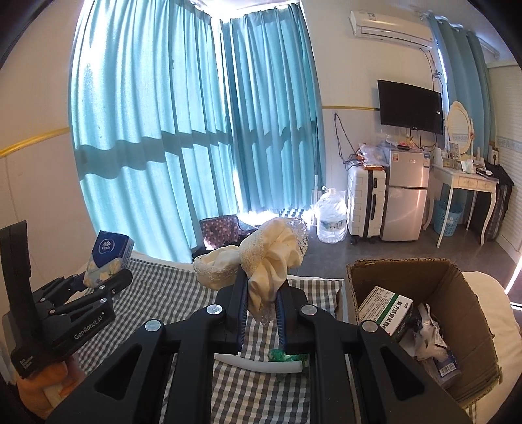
If you trim the photo inward from its right edge, which gets cut off first, the white tube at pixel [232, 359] or the white bottle at pixel [330, 209]?

the white bottle

In top-left-origin pixel coordinates, is the y of the white tube minus the y of the white bottle at pixel [330, 209] negative or positive?

positive

In the camera image, which way does the gripper travel when it goes straight from the white tube over to the white bottle at pixel [330, 209]: left or right?

right

In the OpenGL convention, where the camera looks down the negative z axis, which object has a z value nearer to zero, the white bottle at pixel [330, 209] or the white tube?

the white tube

To focus on the white tube instead of the white bottle at pixel [330, 209], should a photographer set the lens nearer or farther?

nearer

